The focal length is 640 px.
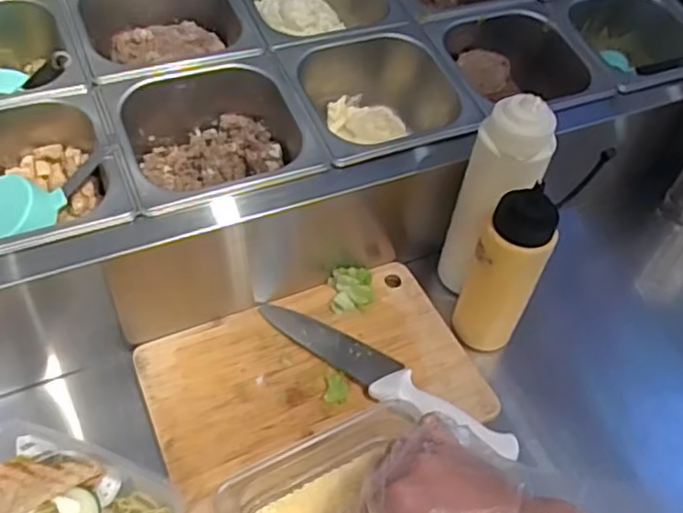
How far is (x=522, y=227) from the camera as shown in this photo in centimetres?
54.9

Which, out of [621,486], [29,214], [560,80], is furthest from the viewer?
[621,486]

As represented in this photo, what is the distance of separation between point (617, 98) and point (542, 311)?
1.64m

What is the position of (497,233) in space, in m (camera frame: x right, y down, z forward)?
(0.134, -0.020, 0.552)

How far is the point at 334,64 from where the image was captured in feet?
2.32

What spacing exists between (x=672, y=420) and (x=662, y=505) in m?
0.31

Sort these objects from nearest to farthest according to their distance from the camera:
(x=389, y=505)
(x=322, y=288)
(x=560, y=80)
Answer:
(x=389, y=505) < (x=322, y=288) < (x=560, y=80)

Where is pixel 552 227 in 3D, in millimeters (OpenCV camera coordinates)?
(179, -24, 545)

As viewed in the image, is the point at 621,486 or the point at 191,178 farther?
the point at 621,486

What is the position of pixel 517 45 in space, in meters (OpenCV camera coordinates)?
(0.215, -0.257, 0.782)

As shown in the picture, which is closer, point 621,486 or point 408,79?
point 408,79

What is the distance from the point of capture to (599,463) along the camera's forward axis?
2231mm

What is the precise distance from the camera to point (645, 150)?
82.8 cm

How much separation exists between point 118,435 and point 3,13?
1.491 ft

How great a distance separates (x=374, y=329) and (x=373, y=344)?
0.02 m

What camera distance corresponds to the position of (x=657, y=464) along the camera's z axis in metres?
2.01

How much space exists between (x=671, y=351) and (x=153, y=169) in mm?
1700

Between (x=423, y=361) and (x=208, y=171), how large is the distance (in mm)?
285

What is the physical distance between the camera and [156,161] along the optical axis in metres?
0.66

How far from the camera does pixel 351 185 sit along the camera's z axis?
61.0 centimetres

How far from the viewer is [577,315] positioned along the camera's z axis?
2123 mm

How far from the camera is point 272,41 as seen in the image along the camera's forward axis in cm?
67.8

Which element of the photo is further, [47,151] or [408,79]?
[408,79]
